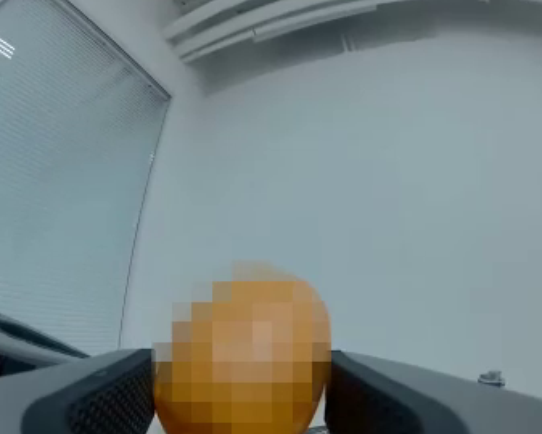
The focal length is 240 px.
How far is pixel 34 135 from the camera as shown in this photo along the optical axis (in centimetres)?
75.3

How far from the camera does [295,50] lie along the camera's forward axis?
5.441 feet

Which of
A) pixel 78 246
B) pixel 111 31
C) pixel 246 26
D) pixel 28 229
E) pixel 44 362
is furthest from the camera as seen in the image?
pixel 246 26

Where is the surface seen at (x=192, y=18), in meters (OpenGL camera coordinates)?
(-0.495, 1.358, -1.353)

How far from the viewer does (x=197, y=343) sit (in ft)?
0.232

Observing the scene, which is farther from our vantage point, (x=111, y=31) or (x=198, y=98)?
(x=198, y=98)

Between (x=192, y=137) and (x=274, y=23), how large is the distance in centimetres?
98.0

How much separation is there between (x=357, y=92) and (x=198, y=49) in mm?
1177

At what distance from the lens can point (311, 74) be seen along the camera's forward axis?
59.28 inches

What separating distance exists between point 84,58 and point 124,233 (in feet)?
3.224

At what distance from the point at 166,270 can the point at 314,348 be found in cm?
140.1

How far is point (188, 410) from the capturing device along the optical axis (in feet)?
0.200

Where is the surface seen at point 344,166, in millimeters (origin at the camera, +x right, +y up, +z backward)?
(369, 253, -1194)

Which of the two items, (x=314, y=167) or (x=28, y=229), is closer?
(x=28, y=229)

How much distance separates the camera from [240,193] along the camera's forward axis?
1369mm

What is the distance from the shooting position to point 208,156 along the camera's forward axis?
1.579 meters

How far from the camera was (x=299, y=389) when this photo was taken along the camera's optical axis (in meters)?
0.071

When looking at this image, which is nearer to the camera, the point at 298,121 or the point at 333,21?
the point at 298,121

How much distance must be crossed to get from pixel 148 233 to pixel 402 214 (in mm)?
1280

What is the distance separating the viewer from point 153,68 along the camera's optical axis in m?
1.369

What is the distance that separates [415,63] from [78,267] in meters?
2.122

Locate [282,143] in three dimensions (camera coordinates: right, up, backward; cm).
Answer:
(6.8, 42.3, -138.7)

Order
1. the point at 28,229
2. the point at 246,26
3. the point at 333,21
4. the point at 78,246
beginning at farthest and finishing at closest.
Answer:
the point at 333,21, the point at 246,26, the point at 78,246, the point at 28,229
